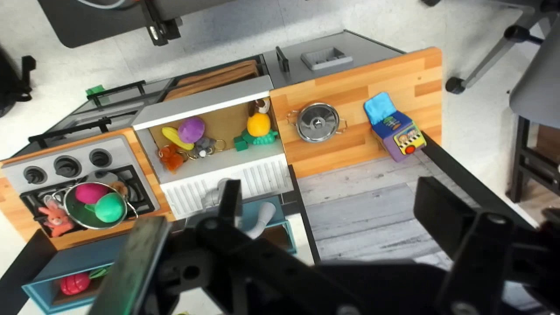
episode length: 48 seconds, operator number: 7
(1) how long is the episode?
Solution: 48 seconds
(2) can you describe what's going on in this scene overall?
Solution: a robot gripper is over a play kitchen set with wood-look counters, a stove and a white sink area. colourful toys are sitting in a pan on the stove and in the sink area, and a metal pot and a blue boxy toy are on the counter. there's a pale floor and parts of chairs around the edges.
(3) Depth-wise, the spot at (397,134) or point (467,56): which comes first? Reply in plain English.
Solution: Going with the spot at (397,134).
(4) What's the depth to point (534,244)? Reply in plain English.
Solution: The depth is 11.3 cm.
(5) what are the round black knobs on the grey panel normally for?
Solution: controlling the stove burners
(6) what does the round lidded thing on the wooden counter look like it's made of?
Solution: shiny metal
